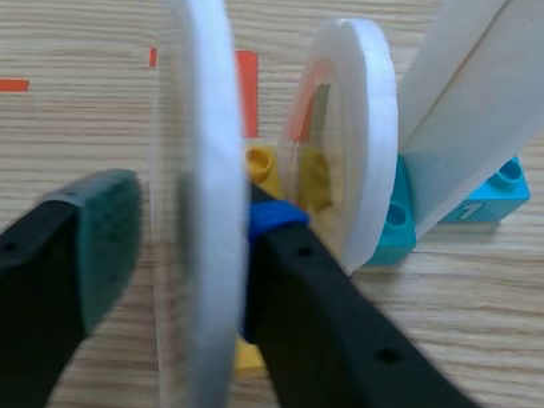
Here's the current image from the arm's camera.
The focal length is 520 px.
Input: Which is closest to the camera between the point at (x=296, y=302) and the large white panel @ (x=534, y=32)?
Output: point at (x=296, y=302)
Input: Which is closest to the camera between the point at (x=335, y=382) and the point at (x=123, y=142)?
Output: point at (x=335, y=382)
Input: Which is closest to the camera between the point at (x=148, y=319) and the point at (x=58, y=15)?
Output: point at (x=148, y=319)
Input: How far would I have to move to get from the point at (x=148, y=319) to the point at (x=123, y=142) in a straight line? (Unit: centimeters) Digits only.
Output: 6.6
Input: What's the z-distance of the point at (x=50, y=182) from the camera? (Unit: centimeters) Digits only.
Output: 17.9
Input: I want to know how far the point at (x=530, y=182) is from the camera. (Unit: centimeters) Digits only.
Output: 20.0
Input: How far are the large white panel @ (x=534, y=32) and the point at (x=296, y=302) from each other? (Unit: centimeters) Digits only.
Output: 7.4
